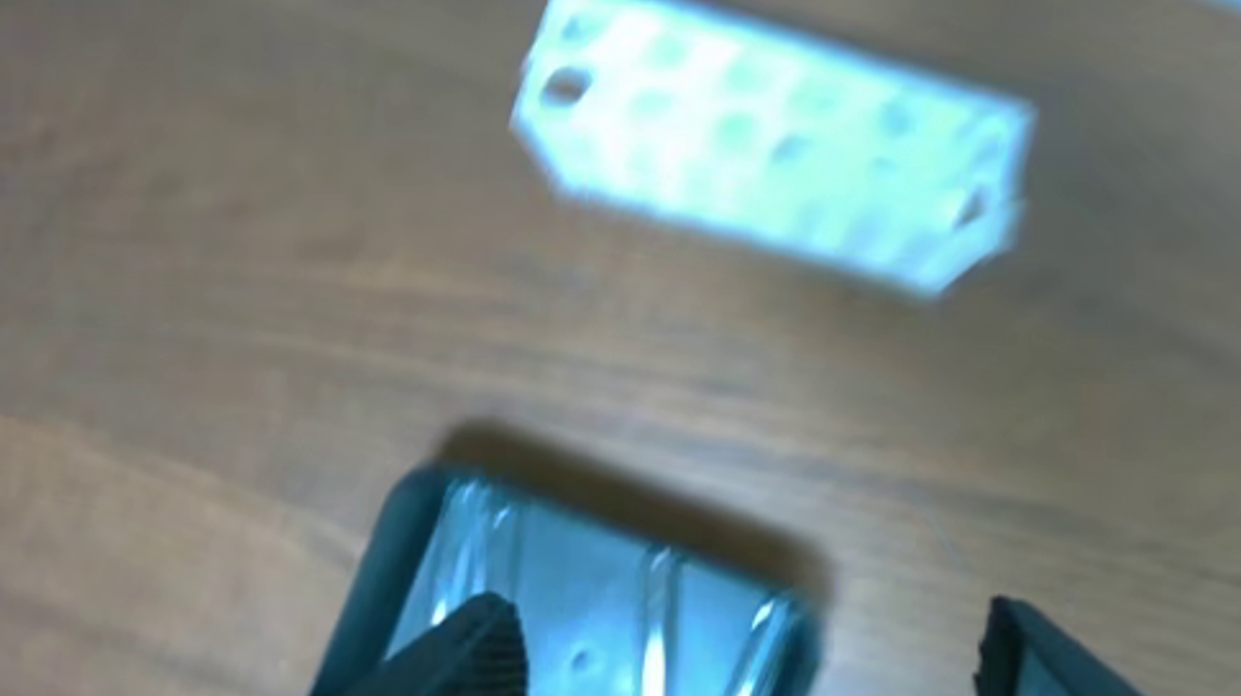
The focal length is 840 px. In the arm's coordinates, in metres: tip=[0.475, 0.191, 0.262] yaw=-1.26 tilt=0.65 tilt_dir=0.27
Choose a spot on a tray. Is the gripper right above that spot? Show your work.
Tray: pixel (420, 594)
Spot straight below the gripper: (730, 555)
Error right in the picture ≈ -0.132 m
Error up in the picture ≈ -0.019 m
Picture right, in the arm's axes = (cos(yaw), sin(yaw)) = (cos(-1.26), sin(-1.26)) = (0.306, -0.952)
Picture up, in the arm's axes = (-sin(yaw), cos(yaw)) = (0.952, 0.306)
Move = error right · picture right + error up · picture up = -0.132 · (0.306, -0.952) + (-0.019) · (0.952, 0.306) = (-0.058, 0.120) m
Target = tip + move = (0.475, 0.191) + (-0.058, 0.120) = (0.417, 0.311) m
Length of the move = √((-0.058)² + 0.120²) = 0.133 m
Lined up (within 0.02 m)? 0.133 ≥ 0.02, so no
